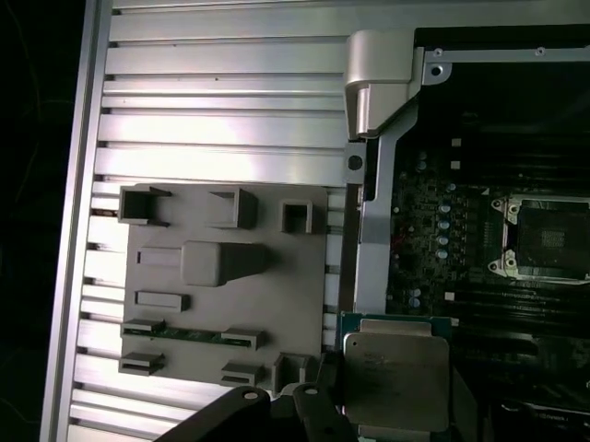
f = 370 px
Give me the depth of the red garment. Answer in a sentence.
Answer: I can't find the red garment in this picture.
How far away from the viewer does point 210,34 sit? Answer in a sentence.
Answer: I'd estimate 38.6 cm.
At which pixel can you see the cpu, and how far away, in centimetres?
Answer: 396,379, 13.4 cm
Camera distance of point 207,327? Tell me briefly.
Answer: 36.3 cm or so.
